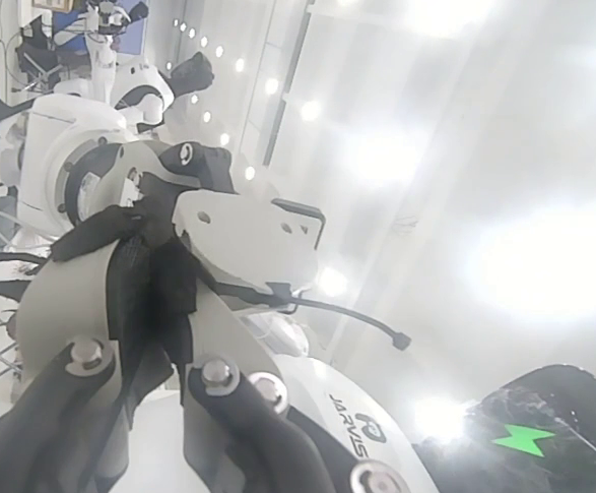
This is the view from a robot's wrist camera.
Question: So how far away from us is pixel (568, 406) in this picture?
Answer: approx. 62.0 cm

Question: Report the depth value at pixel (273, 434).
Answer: approx. 8.2 cm

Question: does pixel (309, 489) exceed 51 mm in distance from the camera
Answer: yes

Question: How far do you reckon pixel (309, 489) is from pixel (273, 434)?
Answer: approx. 1.1 cm

